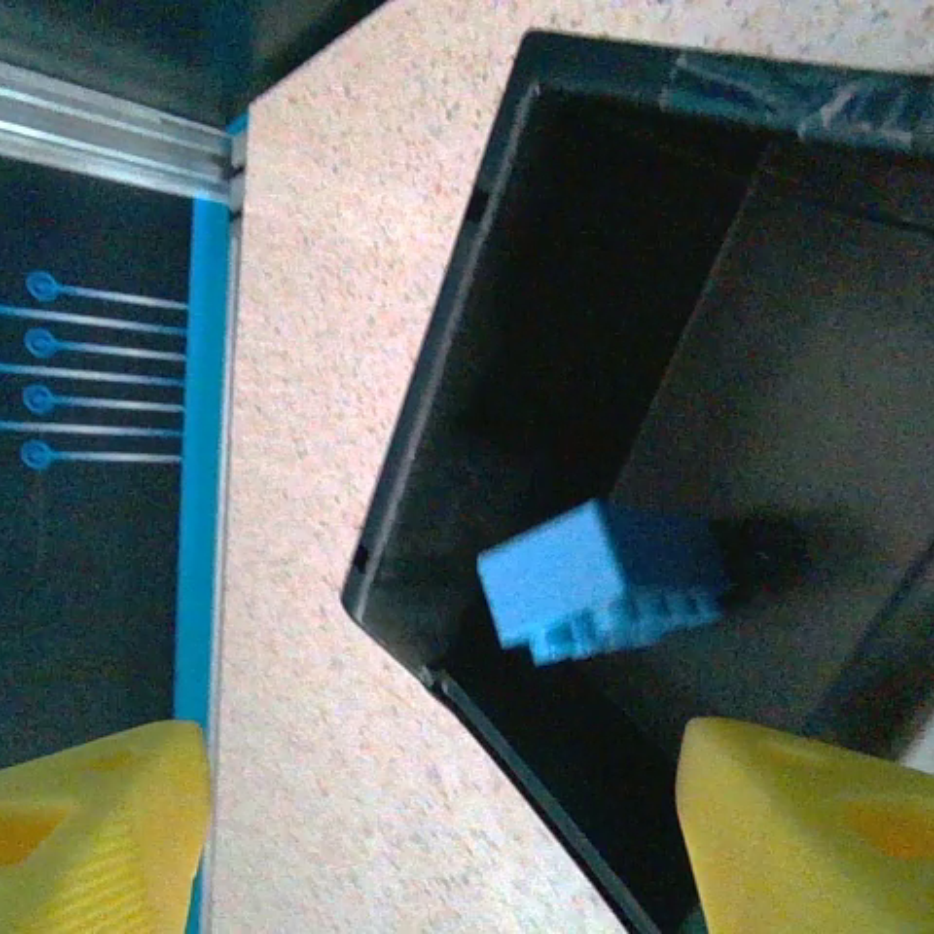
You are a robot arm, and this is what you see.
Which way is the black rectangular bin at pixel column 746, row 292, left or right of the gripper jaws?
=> Right
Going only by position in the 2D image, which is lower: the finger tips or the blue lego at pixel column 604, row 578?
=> The finger tips
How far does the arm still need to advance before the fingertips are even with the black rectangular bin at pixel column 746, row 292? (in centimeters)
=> 12.4 centimeters
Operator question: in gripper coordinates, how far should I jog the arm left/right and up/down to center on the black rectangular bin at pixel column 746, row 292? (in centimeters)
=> 7.7 centimeters right / 2.9 centimeters up
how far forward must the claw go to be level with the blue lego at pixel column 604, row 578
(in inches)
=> 2.5 inches
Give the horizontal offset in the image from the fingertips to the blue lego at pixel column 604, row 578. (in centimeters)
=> 3.4 centimeters right
